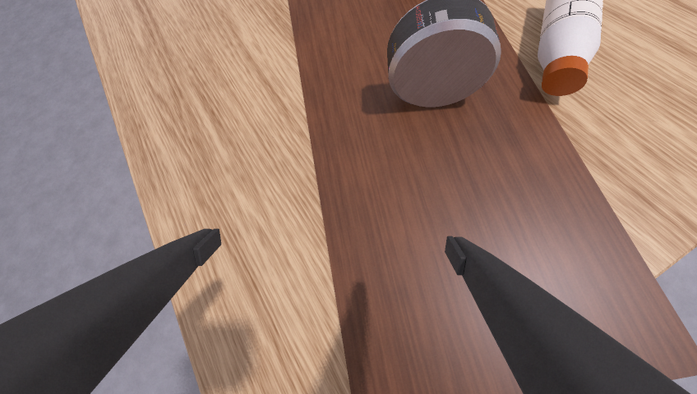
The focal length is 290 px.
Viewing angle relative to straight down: 24°
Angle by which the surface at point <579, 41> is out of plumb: 70°
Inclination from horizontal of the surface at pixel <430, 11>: 17°
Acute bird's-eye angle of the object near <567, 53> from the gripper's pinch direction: 73°
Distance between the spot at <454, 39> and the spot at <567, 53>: 0.10 meters
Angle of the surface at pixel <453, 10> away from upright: 87°
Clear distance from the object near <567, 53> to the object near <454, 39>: 0.04 meters
